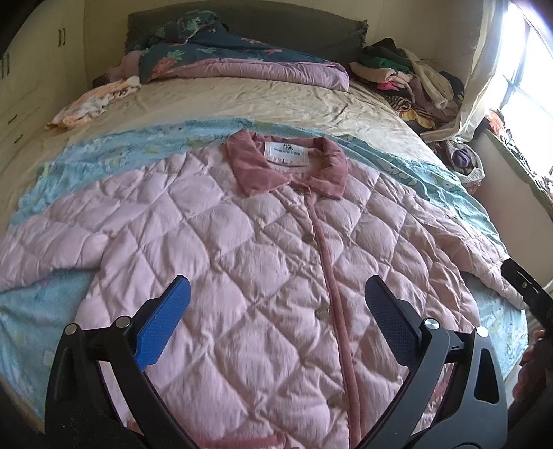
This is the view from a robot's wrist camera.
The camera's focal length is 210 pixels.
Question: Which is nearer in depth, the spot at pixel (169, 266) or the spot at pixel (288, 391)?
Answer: spot at pixel (288, 391)

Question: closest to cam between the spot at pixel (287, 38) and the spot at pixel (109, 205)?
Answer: spot at pixel (109, 205)

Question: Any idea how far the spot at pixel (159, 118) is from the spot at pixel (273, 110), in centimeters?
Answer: 36.0

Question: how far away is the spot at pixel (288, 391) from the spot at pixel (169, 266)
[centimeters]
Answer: 17.8

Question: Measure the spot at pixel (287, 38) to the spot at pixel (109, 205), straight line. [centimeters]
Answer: 182.3

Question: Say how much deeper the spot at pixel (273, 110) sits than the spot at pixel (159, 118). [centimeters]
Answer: 11.1

